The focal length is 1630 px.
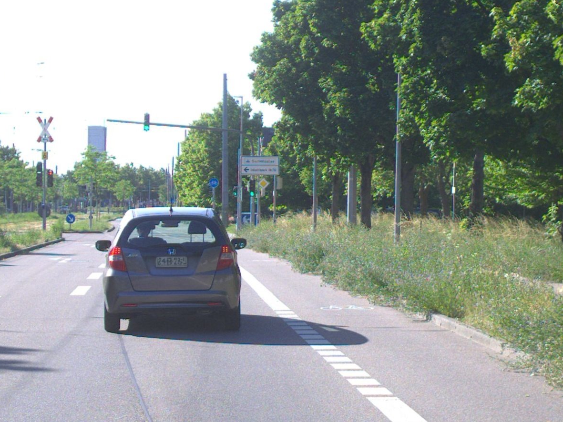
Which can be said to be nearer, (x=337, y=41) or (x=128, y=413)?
(x=128, y=413)

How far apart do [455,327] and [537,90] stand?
12420 mm

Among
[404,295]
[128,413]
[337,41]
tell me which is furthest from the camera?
[337,41]

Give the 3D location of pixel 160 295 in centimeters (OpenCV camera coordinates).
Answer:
(-138, 95, 1864)

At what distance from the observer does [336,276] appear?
98.3 ft

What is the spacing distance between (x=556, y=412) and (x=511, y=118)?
25068mm

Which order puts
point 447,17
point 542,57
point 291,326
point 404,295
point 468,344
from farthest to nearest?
point 447,17
point 542,57
point 404,295
point 291,326
point 468,344

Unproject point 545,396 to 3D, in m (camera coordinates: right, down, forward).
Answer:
(2.13, 1.49, 13.23)

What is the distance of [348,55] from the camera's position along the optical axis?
58.1 meters

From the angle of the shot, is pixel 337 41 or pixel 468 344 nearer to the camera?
pixel 468 344

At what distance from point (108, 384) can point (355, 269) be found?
14.1 meters

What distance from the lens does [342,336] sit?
1899 cm

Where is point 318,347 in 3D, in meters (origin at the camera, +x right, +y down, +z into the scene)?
(0.39, 1.46, 17.54)

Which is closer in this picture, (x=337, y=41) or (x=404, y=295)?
(x=404, y=295)

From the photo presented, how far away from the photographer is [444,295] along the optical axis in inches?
827

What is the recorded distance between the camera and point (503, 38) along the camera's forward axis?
3449cm

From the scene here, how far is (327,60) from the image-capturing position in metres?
58.6

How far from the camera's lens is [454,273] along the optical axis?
2059 cm

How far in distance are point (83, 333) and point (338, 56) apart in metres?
40.0

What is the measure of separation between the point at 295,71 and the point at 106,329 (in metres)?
40.6

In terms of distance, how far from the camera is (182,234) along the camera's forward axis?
1881 cm

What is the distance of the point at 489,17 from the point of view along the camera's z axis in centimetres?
3471

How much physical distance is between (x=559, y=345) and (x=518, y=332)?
0.92m
